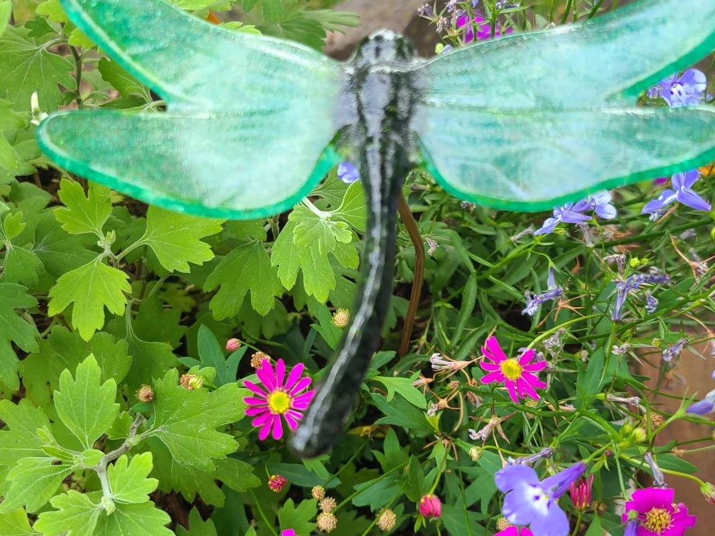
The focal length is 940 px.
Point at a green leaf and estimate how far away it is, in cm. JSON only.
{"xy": [194, 421], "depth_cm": 35.4}
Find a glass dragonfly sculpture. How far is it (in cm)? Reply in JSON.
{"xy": [392, 120], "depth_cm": 23.3}
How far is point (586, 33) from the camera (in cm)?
24.0
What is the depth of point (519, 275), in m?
0.446
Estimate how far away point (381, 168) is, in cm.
23.1
